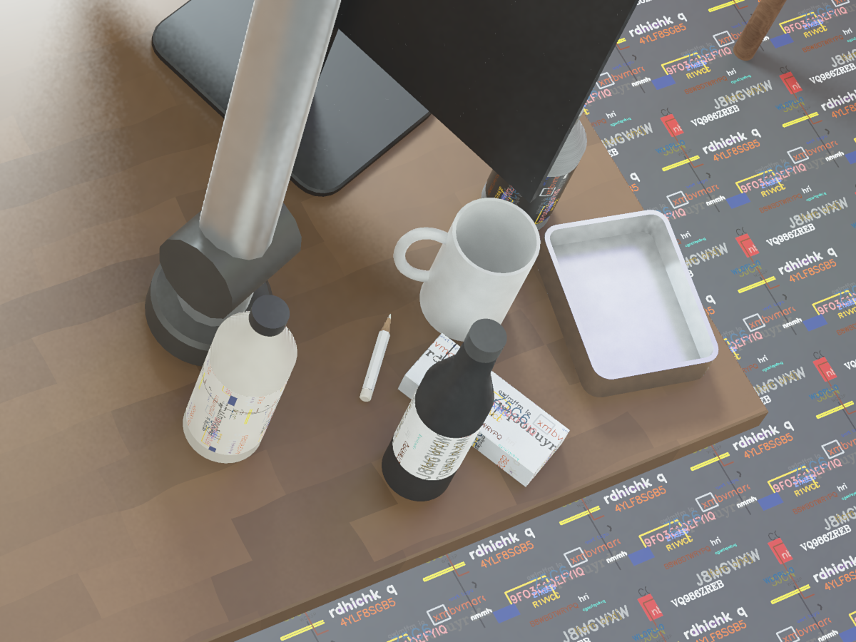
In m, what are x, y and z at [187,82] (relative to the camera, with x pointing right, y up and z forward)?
(-0.210, 0.208, 2.869)

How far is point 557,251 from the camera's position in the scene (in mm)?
2879

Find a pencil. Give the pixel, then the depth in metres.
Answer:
(376, 362), 2.772 metres

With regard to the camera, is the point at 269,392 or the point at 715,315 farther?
the point at 715,315

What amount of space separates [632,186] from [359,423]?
1357 millimetres

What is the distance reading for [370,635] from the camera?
3658 mm

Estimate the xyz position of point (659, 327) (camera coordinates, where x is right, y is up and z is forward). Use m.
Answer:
(0.201, -0.005, 2.867)

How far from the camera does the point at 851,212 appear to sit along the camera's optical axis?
410.9 cm

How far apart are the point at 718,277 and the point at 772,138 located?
0.753 ft

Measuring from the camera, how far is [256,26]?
2.400 metres

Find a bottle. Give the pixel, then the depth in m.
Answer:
[241,382], 2.585 m

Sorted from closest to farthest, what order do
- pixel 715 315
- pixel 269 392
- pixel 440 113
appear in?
pixel 269 392 → pixel 440 113 → pixel 715 315

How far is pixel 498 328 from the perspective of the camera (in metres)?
2.553

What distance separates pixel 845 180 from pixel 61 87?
1541mm

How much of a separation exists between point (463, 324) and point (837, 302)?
133.3 cm

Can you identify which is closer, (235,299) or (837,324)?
(235,299)

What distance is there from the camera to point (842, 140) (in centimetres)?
416.1

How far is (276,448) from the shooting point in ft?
8.918

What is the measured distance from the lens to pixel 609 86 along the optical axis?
4.113m
